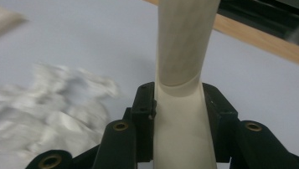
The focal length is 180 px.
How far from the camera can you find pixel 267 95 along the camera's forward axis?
0.802ft

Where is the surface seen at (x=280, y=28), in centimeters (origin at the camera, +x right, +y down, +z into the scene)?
(117.4, -50.8, 158.2)

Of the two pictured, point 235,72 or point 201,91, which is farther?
point 235,72

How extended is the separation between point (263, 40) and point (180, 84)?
0.353 metres

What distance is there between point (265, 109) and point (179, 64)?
0.209 metres

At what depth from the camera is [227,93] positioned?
23.9cm

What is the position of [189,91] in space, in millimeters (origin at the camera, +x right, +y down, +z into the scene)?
(21, 4, 93)

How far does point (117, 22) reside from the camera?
0.303m

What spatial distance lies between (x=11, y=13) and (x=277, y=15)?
2103mm

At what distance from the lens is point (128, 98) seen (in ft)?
0.708

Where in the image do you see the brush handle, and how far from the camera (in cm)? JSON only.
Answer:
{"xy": [186, 42], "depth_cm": 6.9}

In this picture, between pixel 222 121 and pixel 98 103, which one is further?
pixel 98 103

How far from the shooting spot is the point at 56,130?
184 millimetres

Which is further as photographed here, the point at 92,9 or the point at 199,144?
the point at 92,9

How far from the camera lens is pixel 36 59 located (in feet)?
0.774

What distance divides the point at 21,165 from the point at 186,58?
0.175m

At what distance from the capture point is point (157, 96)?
0.094 metres

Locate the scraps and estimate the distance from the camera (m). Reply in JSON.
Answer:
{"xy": [51, 109], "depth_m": 0.197}

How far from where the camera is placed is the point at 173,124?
0.274ft
